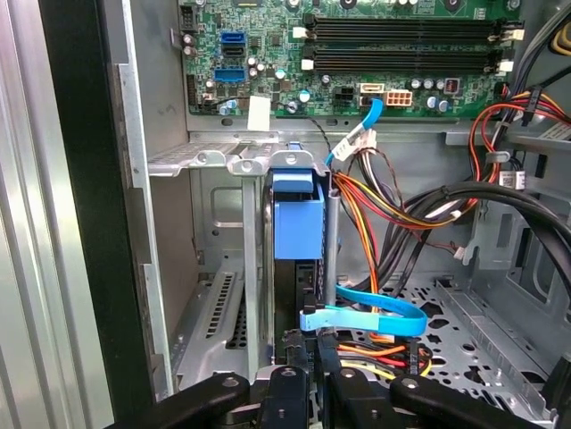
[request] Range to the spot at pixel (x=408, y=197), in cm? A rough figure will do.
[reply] 31 cm
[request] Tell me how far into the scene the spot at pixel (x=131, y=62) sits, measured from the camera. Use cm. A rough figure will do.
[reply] 12 cm
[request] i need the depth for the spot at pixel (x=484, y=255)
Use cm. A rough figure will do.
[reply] 27 cm
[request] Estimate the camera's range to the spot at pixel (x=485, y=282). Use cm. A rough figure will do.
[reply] 30 cm
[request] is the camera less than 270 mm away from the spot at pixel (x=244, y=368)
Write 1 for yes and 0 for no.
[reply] 1
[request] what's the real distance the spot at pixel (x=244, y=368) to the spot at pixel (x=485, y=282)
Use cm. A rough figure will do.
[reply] 22 cm
